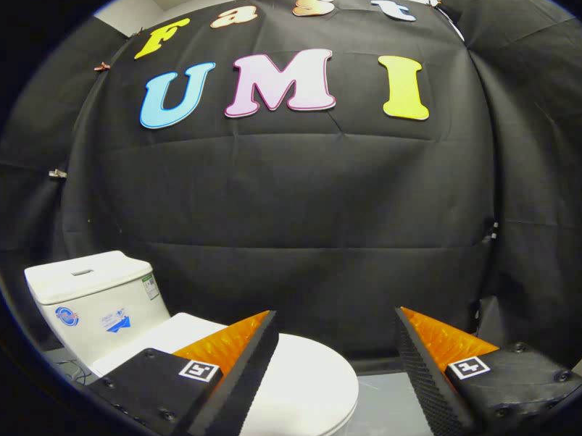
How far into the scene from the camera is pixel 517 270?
502mm

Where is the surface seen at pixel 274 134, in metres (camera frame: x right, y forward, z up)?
(-0.059, 0.680, 0.288)

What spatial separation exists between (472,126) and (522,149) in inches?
8.08

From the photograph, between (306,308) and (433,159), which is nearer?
(433,159)

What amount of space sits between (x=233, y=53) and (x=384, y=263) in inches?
39.88

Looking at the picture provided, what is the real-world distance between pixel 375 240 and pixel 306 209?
232mm

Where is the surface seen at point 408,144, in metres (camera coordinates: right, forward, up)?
(0.354, 0.639, 0.265)

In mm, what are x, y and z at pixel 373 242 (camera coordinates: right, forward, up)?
(248, 686, -86)

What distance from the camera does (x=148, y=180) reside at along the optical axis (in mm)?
732

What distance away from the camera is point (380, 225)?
0.679 meters

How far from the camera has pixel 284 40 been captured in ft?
2.088

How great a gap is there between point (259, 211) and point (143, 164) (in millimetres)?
493

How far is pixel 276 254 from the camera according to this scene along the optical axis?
71.8 cm

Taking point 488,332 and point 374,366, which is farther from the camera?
point 374,366

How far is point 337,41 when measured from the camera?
61.6cm

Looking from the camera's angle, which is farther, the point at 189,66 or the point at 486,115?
the point at 189,66

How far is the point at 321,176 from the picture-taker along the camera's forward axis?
68.1 cm

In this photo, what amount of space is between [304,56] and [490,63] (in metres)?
0.727

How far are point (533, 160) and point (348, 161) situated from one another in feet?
2.030

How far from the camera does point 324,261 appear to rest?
0.706 m

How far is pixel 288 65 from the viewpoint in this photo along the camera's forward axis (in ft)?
2.124
